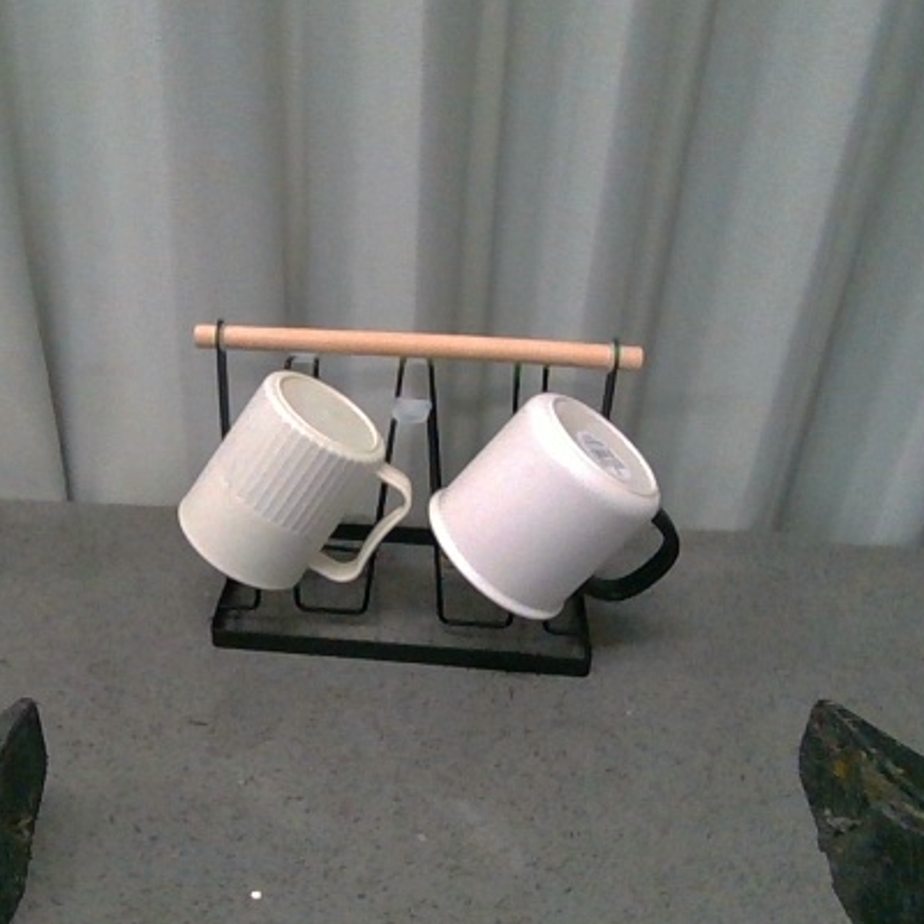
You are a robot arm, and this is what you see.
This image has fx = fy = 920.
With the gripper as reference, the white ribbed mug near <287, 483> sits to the left.
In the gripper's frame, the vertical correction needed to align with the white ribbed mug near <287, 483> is 15.3 centimetres down.
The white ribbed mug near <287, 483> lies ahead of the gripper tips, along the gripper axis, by 34.4 centimetres.
